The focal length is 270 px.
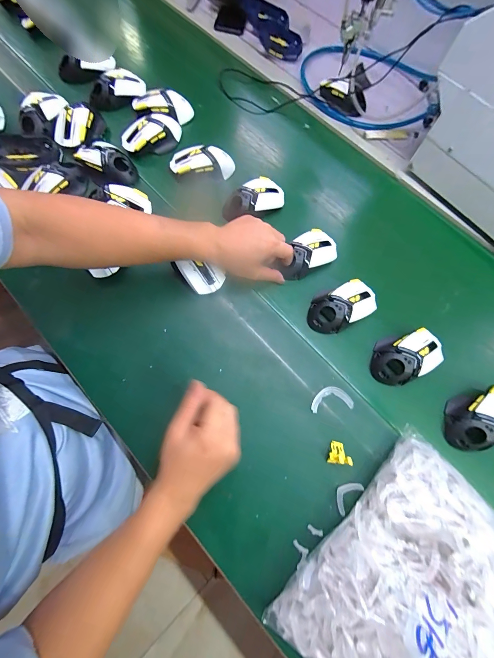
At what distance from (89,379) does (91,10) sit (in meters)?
1.196

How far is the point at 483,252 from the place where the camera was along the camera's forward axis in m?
0.494

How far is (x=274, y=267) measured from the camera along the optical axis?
461 millimetres

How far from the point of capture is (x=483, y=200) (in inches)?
19.03

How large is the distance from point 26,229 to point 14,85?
0.617 m

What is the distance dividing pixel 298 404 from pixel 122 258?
0.326 metres

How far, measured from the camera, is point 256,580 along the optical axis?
34.1cm

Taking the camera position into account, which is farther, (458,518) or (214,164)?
(214,164)

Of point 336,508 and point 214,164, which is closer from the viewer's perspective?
point 336,508

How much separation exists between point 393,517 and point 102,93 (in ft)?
2.969

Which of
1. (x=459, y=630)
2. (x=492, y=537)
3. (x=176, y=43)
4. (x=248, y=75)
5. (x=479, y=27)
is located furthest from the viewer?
(x=176, y=43)

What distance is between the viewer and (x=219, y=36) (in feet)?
2.278

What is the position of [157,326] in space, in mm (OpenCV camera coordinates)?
(-145, -4, 442)

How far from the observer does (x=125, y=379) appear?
0.407 m

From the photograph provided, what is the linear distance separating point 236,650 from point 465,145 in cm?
141.4

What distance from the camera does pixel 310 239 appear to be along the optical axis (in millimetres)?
467

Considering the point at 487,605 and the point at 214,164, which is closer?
the point at 487,605

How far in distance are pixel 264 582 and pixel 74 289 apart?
0.508 m

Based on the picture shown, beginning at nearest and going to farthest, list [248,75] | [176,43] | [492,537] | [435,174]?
[492,537], [435,174], [248,75], [176,43]

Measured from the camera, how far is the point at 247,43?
685mm

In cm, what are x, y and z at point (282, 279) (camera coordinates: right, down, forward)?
(6.1, -8.5, 46.4)

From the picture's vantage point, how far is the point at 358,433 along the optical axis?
0.402 meters

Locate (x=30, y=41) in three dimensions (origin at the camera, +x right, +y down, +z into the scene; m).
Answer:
(-0.522, -0.693, 0.658)
